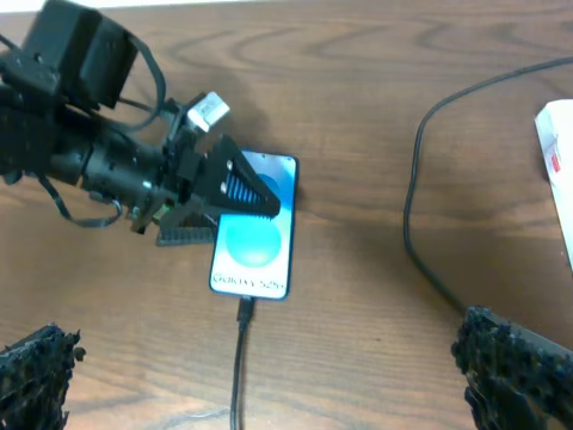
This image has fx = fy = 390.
### Compute the depth of the phone in camera coordinates.
[1] 19.9cm [2] 39.0cm
2

